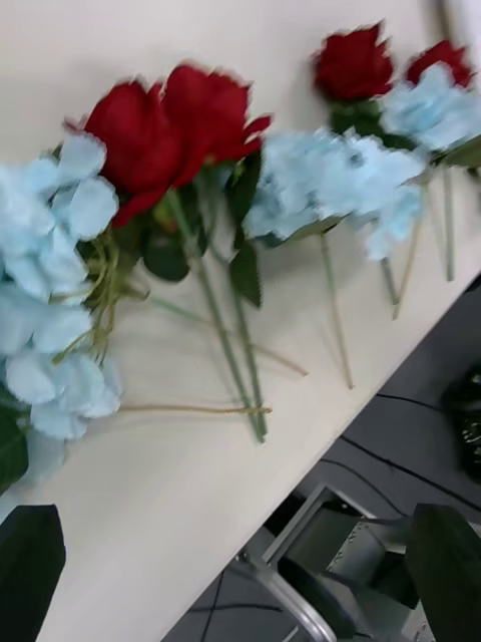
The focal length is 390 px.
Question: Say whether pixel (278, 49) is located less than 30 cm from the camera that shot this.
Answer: no

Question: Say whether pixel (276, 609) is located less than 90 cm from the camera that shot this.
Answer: no

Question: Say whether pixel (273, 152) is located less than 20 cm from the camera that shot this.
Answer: no

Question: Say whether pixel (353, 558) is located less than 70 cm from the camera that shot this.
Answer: yes

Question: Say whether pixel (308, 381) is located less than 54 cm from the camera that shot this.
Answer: yes

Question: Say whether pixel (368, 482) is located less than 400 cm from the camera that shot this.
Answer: yes

